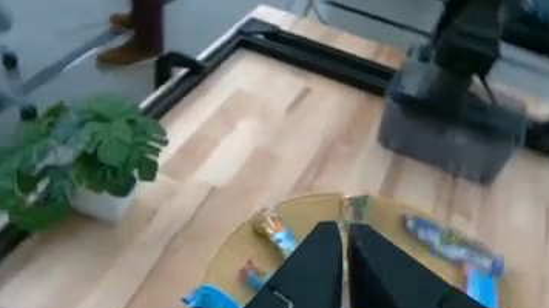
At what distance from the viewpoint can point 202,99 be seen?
0.674 m

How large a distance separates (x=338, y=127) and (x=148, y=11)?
148.9 cm

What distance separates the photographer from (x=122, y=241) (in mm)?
513

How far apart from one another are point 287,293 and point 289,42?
736mm

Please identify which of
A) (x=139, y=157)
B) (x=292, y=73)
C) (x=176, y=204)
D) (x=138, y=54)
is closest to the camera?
(x=139, y=157)

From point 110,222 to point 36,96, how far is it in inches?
58.62

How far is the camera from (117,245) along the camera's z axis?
508mm

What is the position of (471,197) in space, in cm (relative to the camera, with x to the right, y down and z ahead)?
(23.2, 5.2, 57.7)

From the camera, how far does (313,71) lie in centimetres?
73.3

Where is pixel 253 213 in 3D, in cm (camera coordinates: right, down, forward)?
(-2.2, 6.4, 54.4)

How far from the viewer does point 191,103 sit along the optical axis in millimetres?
666

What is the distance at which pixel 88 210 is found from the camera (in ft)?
1.743

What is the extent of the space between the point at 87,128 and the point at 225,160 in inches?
7.46

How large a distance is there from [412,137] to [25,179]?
0.432 metres

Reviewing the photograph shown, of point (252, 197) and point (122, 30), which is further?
point (122, 30)

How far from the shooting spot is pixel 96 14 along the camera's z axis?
2.206 metres

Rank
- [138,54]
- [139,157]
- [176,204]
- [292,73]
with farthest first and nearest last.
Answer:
[138,54] → [292,73] → [176,204] → [139,157]

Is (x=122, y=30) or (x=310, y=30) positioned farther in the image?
(x=122, y=30)

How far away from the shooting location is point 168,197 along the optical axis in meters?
0.554

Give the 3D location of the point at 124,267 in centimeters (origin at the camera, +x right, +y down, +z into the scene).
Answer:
(-14.5, 11.0, 49.1)

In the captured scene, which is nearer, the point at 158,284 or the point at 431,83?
the point at 158,284

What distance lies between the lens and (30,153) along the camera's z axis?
1.542ft

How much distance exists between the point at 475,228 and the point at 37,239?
0.462 metres
